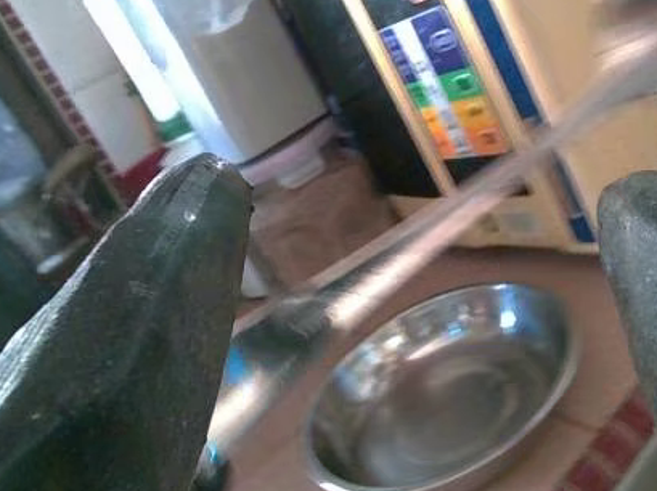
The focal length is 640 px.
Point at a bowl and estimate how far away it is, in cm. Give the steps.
Position in the image: (434, 403)
Opposite edges: (324, 489), (563, 305)
Size in the image = sqrt((563 - 324)^2 + (489 - 305)^2) = 302 px
Actual size: about 16.1 cm
Depth = focal length * actual size / size in the image = 640 * 16.1 / 302 = 34.1 cm
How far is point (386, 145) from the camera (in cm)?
50.6
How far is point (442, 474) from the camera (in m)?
0.324
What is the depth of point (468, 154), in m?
0.428
